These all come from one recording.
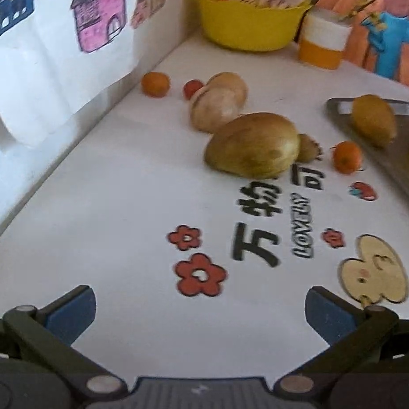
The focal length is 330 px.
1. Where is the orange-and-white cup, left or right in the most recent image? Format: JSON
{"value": "right"}
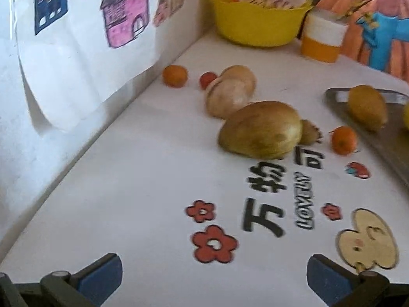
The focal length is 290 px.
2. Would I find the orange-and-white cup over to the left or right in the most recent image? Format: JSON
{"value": "right"}
